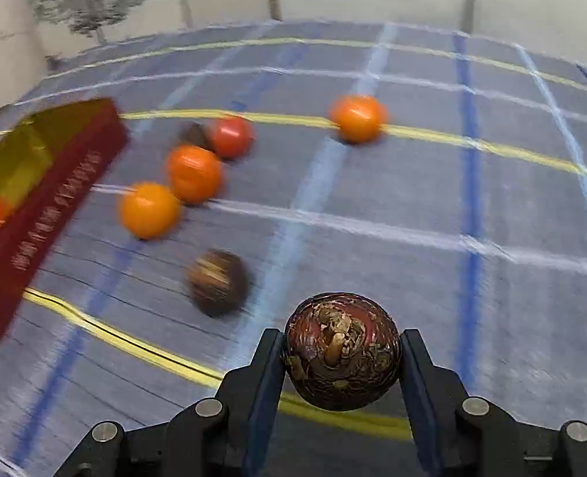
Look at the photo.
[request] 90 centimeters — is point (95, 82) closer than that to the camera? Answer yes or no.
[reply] yes
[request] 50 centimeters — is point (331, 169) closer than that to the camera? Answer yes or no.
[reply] yes
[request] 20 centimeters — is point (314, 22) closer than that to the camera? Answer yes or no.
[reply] no
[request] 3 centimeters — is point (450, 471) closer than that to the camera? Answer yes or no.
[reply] no
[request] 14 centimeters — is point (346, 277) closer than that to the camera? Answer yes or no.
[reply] no
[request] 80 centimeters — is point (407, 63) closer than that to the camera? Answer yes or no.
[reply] yes
